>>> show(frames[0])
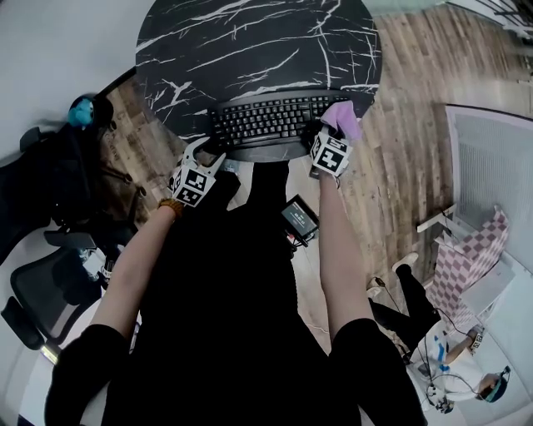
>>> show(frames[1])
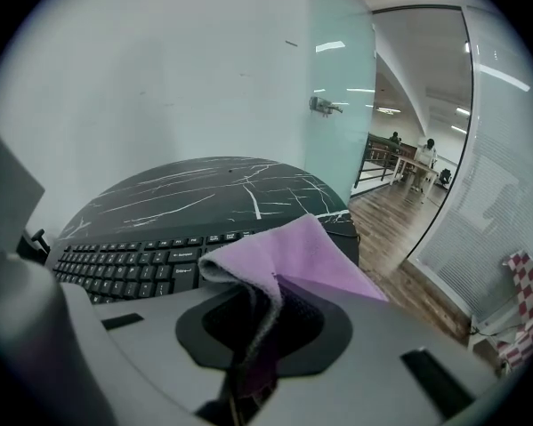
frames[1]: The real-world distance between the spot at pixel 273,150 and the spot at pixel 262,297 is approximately 836 millimeters.
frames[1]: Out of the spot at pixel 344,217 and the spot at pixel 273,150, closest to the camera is the spot at pixel 344,217.
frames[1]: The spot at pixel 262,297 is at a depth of 88 millimeters.
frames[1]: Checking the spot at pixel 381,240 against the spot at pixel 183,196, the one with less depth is the spot at pixel 183,196.
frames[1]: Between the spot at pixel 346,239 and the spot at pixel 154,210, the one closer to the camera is the spot at pixel 346,239.
